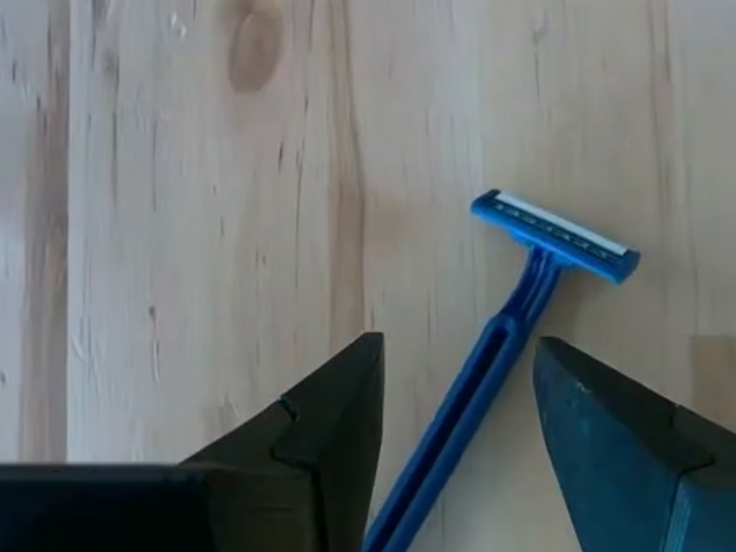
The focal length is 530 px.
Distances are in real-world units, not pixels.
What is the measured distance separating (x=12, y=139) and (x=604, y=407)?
0.20 meters

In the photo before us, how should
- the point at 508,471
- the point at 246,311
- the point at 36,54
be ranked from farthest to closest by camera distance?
the point at 36,54
the point at 246,311
the point at 508,471

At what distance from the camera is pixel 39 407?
17.6 centimetres

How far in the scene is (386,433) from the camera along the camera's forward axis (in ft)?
0.47

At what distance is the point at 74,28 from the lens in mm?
180

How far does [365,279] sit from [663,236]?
79 mm

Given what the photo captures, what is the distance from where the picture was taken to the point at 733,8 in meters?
0.12

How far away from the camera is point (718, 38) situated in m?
0.13

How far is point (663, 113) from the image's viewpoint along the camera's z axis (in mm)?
129

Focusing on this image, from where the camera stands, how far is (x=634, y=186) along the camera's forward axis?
0.426 feet

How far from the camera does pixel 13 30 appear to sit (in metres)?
0.19

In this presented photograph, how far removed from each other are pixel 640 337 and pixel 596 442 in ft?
0.21

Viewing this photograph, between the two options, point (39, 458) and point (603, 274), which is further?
point (39, 458)

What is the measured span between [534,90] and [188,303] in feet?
0.38

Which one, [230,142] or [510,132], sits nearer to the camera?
[510,132]

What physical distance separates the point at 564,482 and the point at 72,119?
17.9 centimetres

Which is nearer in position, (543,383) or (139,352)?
(543,383)

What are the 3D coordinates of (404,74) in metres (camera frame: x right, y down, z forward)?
(0.010, -0.057, 0.148)

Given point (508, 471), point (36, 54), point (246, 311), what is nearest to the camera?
point (508, 471)

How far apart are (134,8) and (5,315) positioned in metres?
0.11

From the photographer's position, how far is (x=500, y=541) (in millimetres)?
135

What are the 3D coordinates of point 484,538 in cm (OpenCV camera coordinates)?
(3.1, 6.9, 13.6)

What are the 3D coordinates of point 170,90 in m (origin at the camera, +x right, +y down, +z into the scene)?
(-0.061, -0.058, 0.169)
